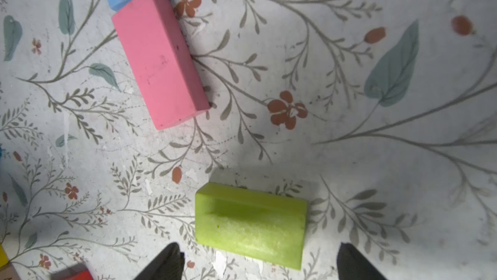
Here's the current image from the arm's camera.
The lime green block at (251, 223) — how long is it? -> 0.060 meters
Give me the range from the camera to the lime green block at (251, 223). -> 0.107 meters
